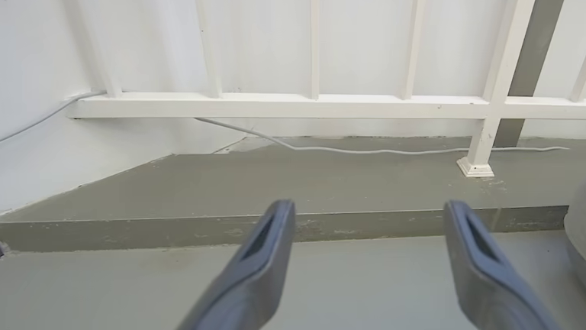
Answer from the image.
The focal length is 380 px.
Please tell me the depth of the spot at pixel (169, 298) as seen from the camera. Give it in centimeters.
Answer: 68.1 centimeters
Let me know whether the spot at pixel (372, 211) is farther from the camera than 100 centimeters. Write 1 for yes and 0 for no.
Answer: 0
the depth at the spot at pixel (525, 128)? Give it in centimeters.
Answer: 96.7 centimeters
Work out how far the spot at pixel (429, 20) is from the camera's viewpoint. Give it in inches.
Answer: 35.3 inches
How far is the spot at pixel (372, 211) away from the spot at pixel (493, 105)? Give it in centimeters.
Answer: 35.0 centimeters
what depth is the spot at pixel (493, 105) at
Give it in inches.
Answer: 29.6 inches
